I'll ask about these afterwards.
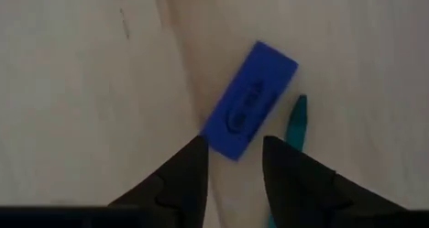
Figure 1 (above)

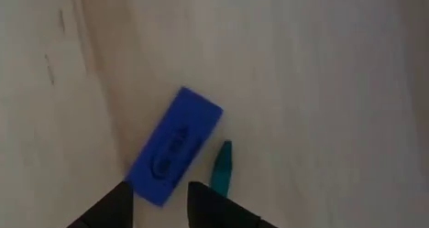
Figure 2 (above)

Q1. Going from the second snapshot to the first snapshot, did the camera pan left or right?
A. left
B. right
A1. A

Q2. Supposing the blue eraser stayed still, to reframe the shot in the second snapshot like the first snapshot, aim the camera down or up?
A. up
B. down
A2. B

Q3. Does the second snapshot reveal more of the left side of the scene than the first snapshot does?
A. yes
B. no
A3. B

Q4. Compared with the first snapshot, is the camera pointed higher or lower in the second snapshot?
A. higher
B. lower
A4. A

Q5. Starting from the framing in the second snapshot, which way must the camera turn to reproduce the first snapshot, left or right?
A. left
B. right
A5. A

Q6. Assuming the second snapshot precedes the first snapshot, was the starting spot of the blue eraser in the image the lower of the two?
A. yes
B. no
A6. A

